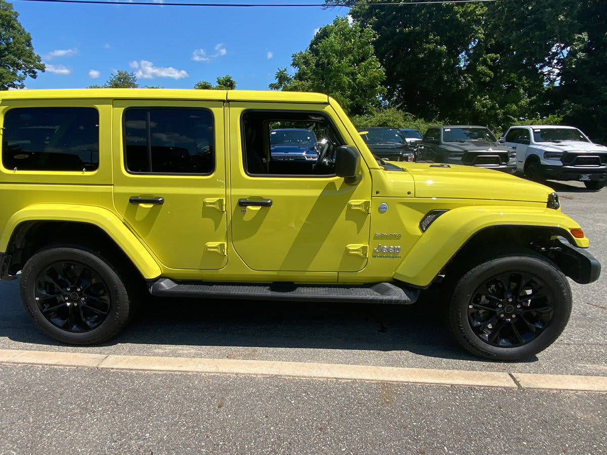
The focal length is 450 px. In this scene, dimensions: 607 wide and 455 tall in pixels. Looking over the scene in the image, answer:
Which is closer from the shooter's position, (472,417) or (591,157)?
(472,417)

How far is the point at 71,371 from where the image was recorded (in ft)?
10.2

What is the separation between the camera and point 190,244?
11.0ft

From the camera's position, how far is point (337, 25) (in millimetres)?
25015

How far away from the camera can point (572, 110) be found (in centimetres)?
1765

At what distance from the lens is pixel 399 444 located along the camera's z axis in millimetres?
2464

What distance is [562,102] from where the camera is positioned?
1862 centimetres

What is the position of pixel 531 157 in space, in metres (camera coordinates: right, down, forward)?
(6.50, -1.98, 13.07)

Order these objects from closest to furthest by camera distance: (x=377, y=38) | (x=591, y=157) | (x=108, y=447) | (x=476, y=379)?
(x=108, y=447) < (x=476, y=379) < (x=591, y=157) < (x=377, y=38)

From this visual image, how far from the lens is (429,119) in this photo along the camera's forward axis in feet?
99.4

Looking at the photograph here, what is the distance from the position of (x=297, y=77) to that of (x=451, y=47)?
9442 mm

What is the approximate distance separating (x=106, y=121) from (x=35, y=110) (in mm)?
563

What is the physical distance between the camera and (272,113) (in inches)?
133

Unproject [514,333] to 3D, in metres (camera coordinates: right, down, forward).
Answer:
(1.54, 0.78, 3.34)

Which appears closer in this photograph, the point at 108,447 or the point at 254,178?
the point at 108,447

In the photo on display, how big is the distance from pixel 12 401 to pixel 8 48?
4466 cm

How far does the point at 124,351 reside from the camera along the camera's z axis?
3403 millimetres

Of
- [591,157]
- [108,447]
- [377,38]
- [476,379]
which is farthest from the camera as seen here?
[377,38]

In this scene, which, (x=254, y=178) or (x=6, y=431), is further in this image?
(x=254, y=178)

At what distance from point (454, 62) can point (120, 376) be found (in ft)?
91.0

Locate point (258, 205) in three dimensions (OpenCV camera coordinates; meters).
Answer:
(-0.33, -0.16, 3.29)

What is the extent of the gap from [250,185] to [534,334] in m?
2.34

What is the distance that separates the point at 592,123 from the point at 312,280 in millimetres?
19224
